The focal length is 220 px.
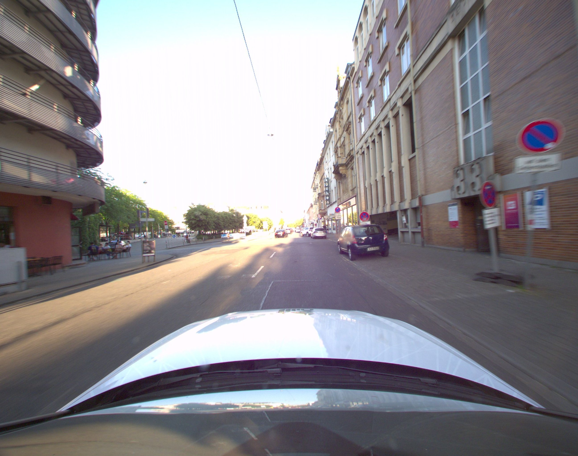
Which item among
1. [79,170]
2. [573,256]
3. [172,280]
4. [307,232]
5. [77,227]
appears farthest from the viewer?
[307,232]

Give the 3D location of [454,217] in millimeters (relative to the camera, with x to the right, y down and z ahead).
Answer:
(6596, -365, 8814)

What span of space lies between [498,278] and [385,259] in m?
4.16

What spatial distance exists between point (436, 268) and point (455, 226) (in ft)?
11.1

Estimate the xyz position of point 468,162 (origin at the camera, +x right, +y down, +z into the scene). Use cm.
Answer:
(621, -224, 764)

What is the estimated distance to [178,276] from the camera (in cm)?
799

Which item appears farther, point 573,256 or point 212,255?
point 212,255

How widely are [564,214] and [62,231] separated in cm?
2006

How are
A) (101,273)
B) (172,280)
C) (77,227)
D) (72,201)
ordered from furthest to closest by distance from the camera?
1. (77,227)
2. (72,201)
3. (101,273)
4. (172,280)

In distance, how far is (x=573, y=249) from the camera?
5.06 metres

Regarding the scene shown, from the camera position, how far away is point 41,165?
416 inches

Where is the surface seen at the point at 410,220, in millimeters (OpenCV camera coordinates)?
(6696, -367, 12290)

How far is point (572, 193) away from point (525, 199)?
106 centimetres

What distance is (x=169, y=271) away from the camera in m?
9.25

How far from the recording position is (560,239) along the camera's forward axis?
5.30 m

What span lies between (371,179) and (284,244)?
9.56 meters

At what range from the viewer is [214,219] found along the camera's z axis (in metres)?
50.6

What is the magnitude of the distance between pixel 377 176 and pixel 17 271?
1851 cm

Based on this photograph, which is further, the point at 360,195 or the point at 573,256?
the point at 360,195

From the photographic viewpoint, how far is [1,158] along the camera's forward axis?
26.7ft

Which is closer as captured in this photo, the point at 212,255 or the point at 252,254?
the point at 252,254

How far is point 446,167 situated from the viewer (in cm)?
913

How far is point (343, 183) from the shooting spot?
1121 inches
